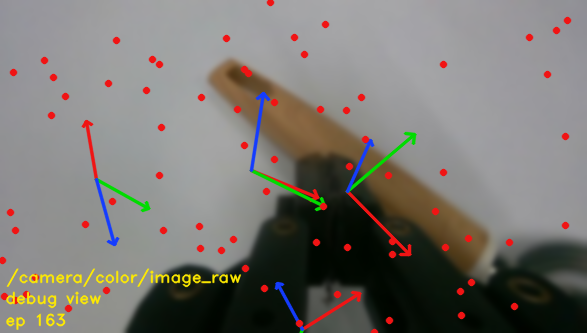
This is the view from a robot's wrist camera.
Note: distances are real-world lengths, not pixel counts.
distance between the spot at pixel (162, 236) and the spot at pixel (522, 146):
15 centimetres.
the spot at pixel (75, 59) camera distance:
14 centimetres.
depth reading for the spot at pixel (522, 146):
13 centimetres.
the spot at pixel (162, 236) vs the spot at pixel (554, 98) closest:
The spot at pixel (162, 236).
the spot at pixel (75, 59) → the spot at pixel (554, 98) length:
22 centimetres.
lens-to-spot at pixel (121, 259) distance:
11 centimetres.
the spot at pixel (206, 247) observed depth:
11 centimetres.
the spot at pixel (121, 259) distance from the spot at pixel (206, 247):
3 centimetres.
